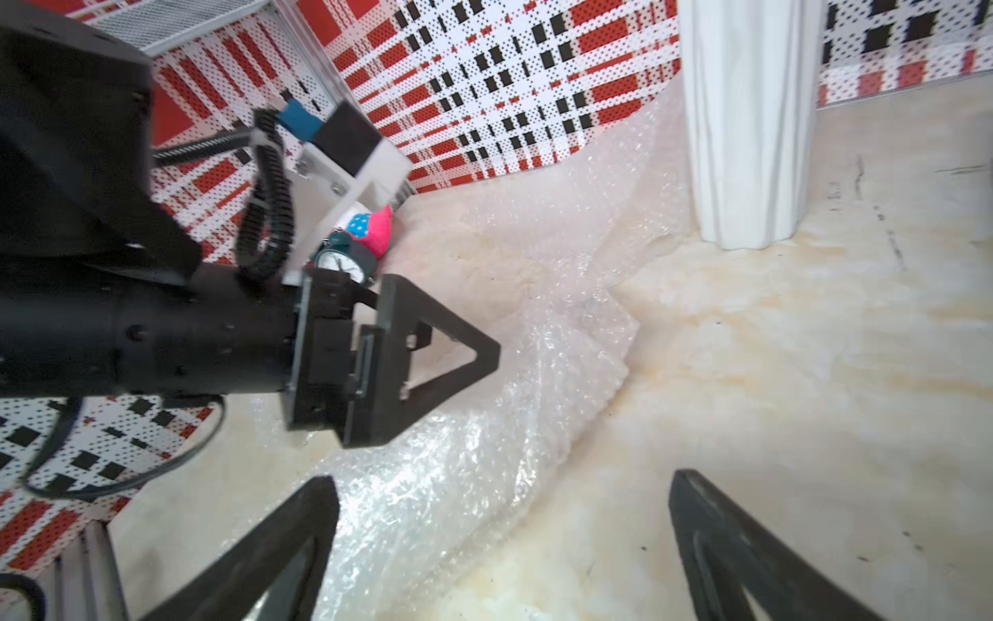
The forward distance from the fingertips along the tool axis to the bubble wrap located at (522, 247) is 41.0 centimetres.
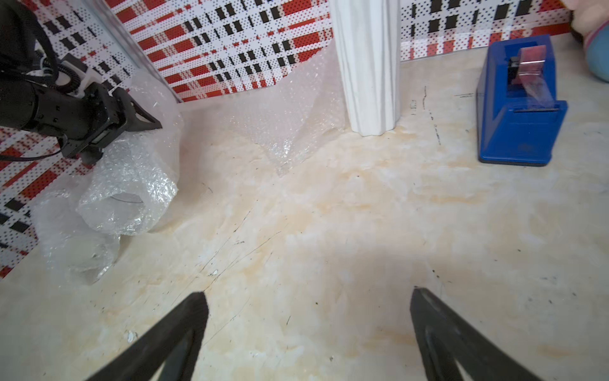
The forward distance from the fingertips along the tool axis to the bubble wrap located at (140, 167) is 23.5 centimetres.
